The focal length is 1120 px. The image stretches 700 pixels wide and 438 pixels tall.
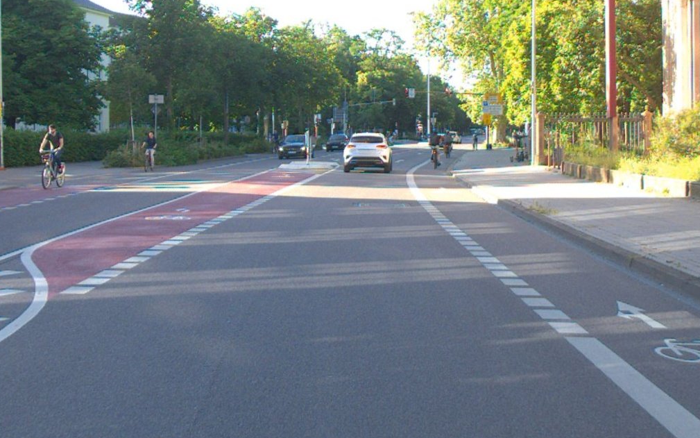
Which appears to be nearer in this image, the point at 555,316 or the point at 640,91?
the point at 555,316

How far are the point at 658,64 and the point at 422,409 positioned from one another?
4382cm

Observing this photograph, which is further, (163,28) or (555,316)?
(163,28)

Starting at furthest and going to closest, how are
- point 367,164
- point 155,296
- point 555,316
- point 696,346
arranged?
point 367,164 > point 155,296 > point 555,316 > point 696,346

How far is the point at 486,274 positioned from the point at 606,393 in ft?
18.5

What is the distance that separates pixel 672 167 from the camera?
25.2 metres

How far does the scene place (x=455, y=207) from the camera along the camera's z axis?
2354 cm

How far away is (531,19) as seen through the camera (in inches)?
1889

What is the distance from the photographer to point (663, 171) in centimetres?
2573

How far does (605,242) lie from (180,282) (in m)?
6.39

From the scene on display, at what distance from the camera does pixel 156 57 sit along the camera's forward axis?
2314 inches

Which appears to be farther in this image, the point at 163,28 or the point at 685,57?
the point at 163,28

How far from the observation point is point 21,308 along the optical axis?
974 cm

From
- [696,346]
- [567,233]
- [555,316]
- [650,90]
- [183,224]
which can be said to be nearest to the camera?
[696,346]

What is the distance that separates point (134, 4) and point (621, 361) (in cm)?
5605

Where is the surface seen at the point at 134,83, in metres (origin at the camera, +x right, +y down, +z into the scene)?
(-10.48, -6.27, 53.92)

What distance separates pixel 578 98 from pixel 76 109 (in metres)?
30.6

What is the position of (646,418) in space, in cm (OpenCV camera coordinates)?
(167, 107, 644)

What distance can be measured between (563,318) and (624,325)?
21.8 inches

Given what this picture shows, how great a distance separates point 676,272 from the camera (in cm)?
1203

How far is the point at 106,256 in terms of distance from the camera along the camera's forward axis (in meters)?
13.9

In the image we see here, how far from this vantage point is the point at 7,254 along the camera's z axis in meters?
13.9

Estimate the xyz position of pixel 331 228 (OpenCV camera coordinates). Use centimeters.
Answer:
(-31, 14, 1842)
